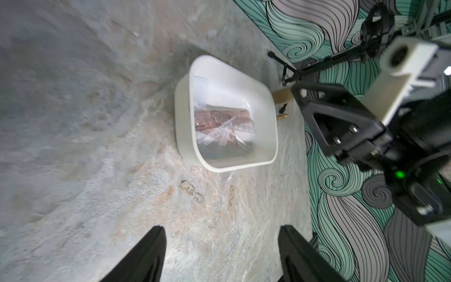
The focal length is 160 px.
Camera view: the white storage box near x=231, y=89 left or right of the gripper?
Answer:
Right
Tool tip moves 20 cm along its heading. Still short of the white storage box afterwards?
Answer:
Yes
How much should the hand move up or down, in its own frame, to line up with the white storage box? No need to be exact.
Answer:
Up: 3 cm
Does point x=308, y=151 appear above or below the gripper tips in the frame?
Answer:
Above
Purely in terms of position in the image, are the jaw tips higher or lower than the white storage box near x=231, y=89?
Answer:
Lower
